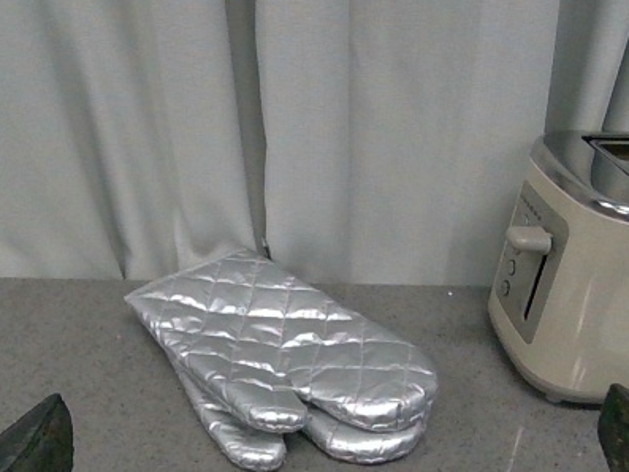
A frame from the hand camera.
> How far is pixel (281, 323) away from pixel (27, 252)? (in m) Answer in JSON.
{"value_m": 0.294}
> Determine whether pixel (304, 420) or pixel (458, 309) is closer to the camera. Answer in JSON.
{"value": "pixel (304, 420)"}
> If I drew a straight line from pixel (452, 468) to pixel (458, 309), how long would it be? (in m) Answer in JSON.
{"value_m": 0.219}
> Can you tell if pixel (146, 385) is closer to the camera than pixel (27, 252)? Answer in JSON.
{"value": true}
> Pixel (601, 331) — depth? (in m) Answer in JSON.
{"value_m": 0.482}
> What's the range from the camera to pixel (281, 323)? (in m) Answer in JSON.
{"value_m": 0.555}
